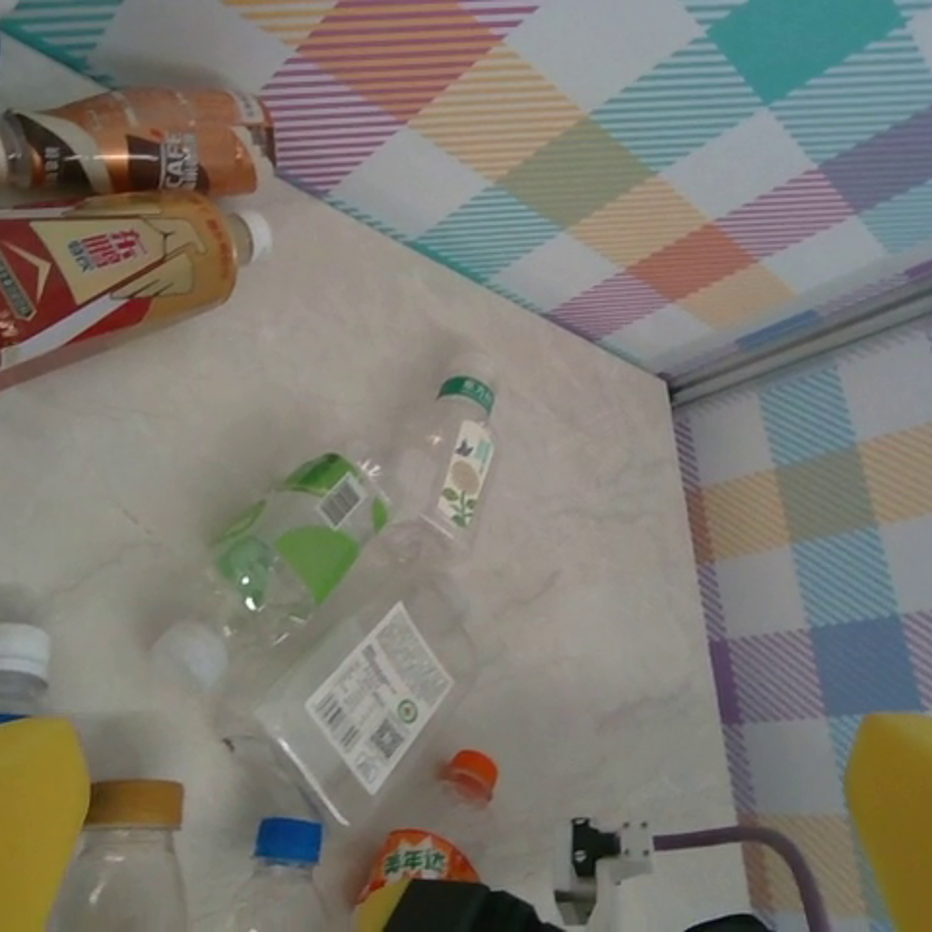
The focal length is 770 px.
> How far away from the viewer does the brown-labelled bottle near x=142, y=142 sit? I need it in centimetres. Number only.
38.9
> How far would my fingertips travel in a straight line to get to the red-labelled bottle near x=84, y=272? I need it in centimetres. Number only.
31.2
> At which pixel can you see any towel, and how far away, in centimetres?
no towel in this image
